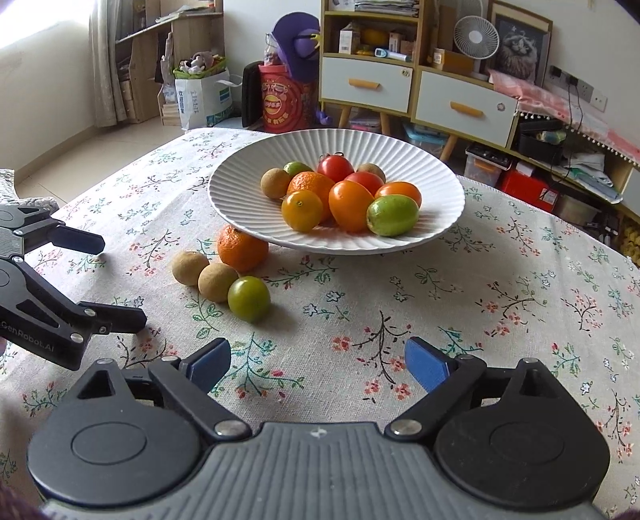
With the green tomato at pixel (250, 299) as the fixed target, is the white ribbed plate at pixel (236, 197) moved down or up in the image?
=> down
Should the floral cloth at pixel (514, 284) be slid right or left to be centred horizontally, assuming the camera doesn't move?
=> left
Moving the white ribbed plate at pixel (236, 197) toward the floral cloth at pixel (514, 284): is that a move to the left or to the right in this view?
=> right
